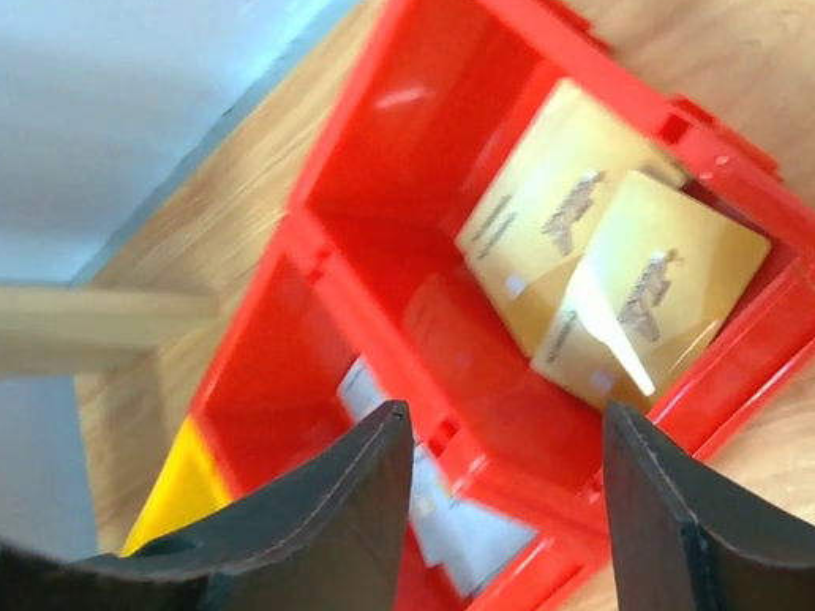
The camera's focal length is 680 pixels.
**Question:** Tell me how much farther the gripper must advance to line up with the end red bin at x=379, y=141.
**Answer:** 15.0 cm

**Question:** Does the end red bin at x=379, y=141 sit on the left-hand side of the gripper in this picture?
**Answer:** yes

